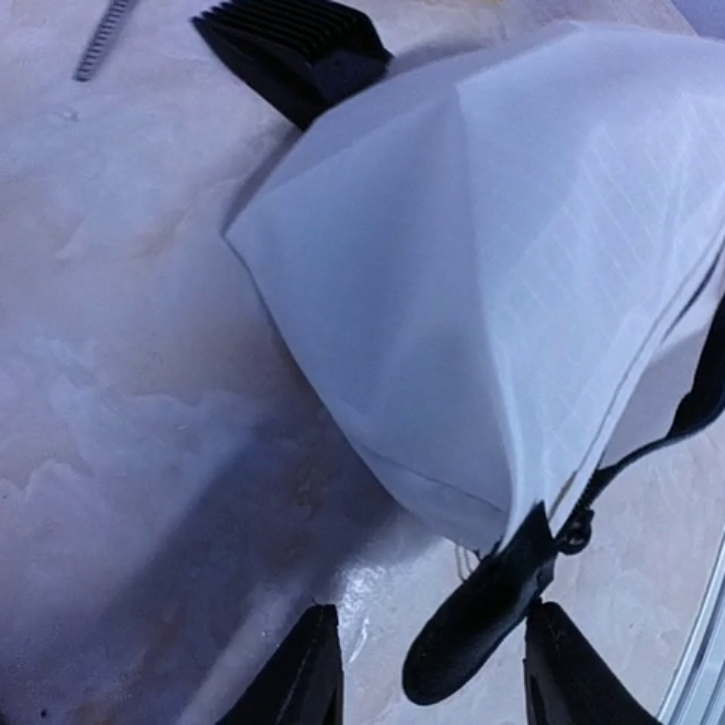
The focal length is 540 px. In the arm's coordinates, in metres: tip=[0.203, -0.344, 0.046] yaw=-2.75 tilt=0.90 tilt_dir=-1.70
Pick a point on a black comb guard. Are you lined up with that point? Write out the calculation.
Black comb guard: at (308, 53)
Going straight down, the gripper lands at: (432, 627)
Offset right in the image ≈ -0.025 m
Offset up in the image ≈ 0.160 m
Image right, in the arm's axes = (cos(yaw), sin(yaw)) = (cos(-2.75), sin(-2.75)) = (-0.924, -0.382)
Image up, in the arm's axes = (-sin(yaw), cos(yaw)) = (0.382, -0.924)
Move = offset right × image right + offset up × image up = -0.025 × (-0.924, -0.382) + 0.160 × (0.382, -0.924) = (0.084, -0.138) m
Goal = tip + move = (0.203, -0.344) + (0.084, -0.138) = (0.287, -0.482) m
Distance to move = √(0.084² + (-0.138)²) = 0.162 m
Lined up (within 0.02 m)? 0.162 ≥ 0.02, so no
